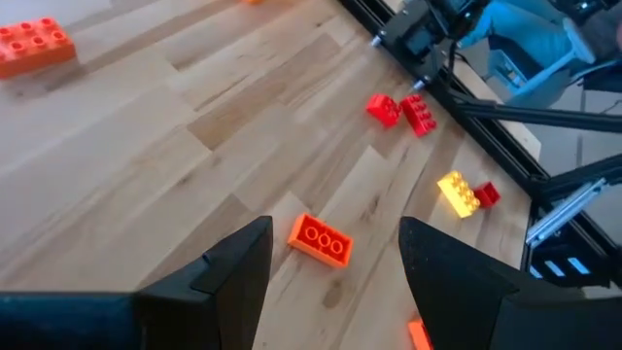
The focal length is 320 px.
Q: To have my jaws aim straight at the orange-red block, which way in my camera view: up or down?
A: The answer is down.
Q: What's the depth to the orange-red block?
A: Roughly 12.9 inches from the viewpoint.
